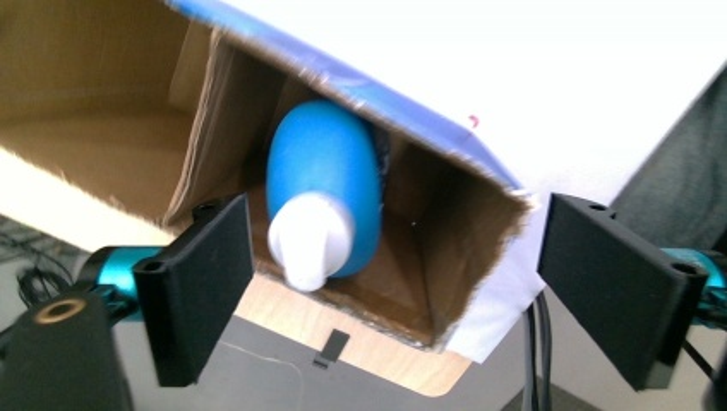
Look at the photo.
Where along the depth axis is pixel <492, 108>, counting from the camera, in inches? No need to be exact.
12 in from the camera.
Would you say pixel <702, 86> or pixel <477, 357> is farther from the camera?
Pixel <477, 357> is deeper.
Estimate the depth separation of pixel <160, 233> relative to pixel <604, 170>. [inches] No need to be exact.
Close to 3 in.
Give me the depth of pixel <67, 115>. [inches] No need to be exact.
Approximately 9 in.
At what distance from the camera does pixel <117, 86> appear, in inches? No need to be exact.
Depth: 10 in.
